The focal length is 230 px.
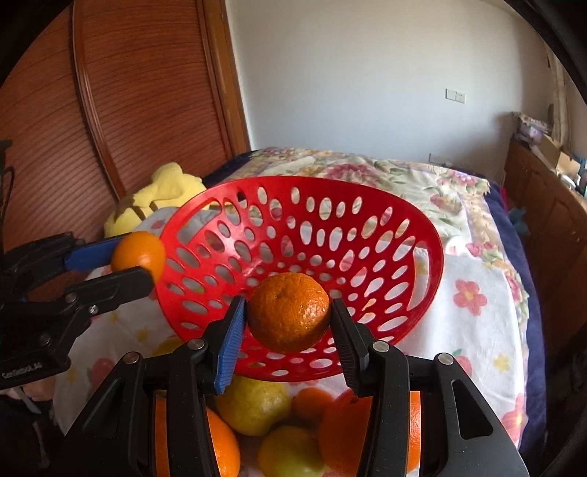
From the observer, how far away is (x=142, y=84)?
60.3cm

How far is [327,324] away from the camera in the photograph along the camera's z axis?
10.7cm

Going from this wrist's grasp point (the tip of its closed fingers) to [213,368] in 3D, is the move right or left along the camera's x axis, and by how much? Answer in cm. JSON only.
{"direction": "left", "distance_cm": 2.8}

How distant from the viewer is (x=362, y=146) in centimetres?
180.1

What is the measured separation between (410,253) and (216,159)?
47.13 inches

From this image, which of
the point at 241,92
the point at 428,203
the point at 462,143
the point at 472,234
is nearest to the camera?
the point at 472,234

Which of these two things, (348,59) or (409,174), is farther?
(348,59)

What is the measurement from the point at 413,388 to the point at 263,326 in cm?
7.3

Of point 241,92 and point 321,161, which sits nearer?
point 321,161

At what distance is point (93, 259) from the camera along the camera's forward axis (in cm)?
11.0

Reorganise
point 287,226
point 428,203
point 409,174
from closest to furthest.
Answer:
point 287,226
point 428,203
point 409,174

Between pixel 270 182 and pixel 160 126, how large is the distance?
0.840m

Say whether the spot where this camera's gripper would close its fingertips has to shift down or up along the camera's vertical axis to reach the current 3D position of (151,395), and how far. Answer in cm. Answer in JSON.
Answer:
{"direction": "down", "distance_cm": 2.1}

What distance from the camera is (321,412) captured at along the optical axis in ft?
0.426

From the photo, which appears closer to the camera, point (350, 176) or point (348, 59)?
point (350, 176)

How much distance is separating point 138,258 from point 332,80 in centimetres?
199.2

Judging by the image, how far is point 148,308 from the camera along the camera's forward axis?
0.828 feet

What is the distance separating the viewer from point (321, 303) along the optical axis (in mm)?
107

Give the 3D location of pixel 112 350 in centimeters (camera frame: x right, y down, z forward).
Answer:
(-22.5, 13.9, 20.1)

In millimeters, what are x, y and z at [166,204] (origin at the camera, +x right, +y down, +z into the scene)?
(-386, -123, 642)

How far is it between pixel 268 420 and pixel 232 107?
7.436 feet

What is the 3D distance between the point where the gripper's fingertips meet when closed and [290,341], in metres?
0.031

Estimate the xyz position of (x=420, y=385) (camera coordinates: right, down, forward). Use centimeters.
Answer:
(4.9, 5.3, 6.0)

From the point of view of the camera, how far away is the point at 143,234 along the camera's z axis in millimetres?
115

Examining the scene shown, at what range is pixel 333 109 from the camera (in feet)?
5.493

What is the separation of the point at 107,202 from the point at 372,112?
1.904 metres

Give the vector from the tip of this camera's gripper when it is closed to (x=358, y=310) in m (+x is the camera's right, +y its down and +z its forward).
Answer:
(0.071, 0.033, 0.085)
